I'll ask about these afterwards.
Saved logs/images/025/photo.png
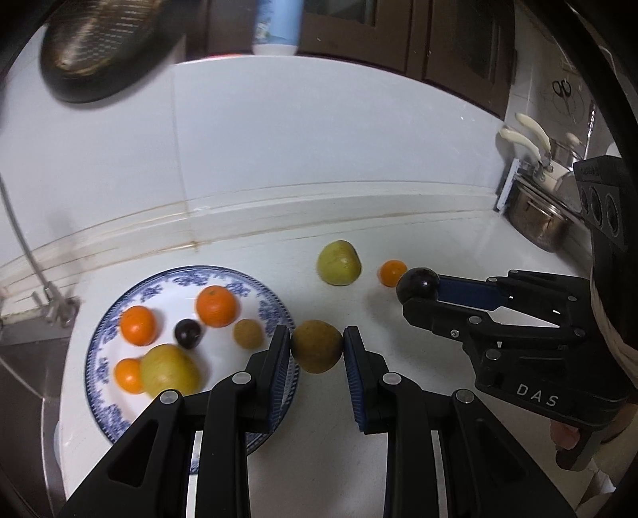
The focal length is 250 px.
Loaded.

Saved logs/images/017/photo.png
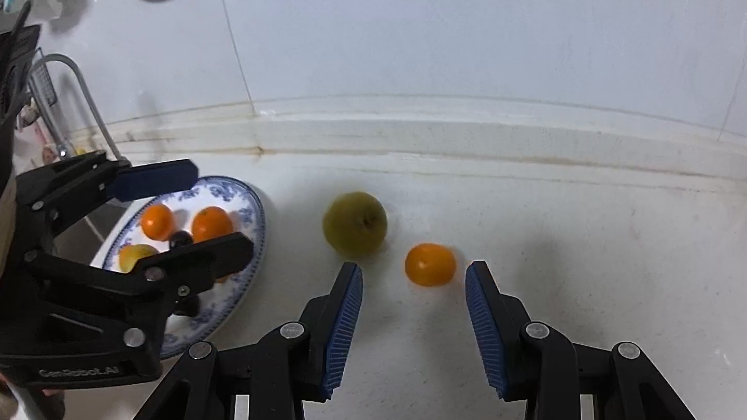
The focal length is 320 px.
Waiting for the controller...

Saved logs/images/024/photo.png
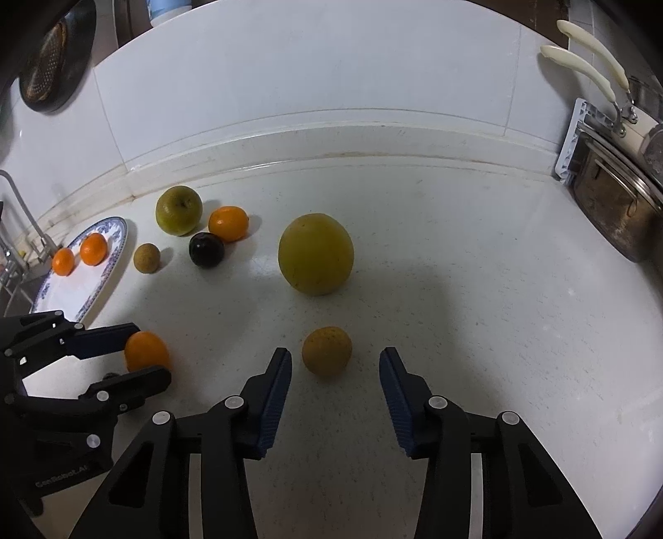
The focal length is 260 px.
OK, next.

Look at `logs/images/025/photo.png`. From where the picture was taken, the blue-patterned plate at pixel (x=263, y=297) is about 24 centimeters away.
